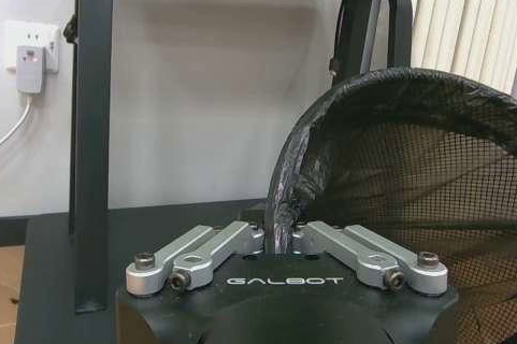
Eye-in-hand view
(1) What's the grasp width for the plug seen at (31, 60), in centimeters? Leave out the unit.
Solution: 5
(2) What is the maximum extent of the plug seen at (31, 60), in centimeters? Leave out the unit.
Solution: 8
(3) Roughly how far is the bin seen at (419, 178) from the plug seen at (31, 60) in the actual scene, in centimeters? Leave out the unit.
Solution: 68
